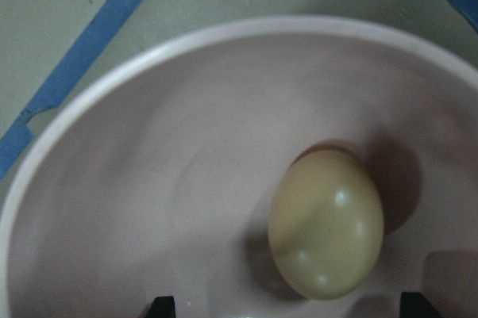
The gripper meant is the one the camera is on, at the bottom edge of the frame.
* **the egg at pixel x=325, y=223 L/R of the fingertips:** right
* **Own-frame vertical fingertip shift toward the egg at pixel x=325, y=223:** up
